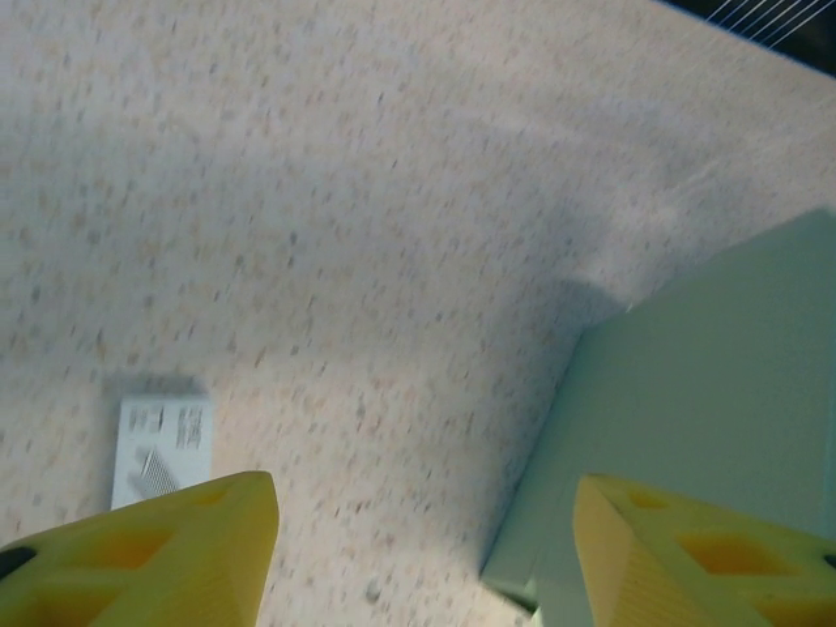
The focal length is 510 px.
Within 50 mm, is the end effector aimed at the tiny white printed tag seen at (163, 448)? -> no
Find the distance between the tiny white printed tag seen at (163, 448) and the camera. Reply in plain English. -> It's 173 mm away.
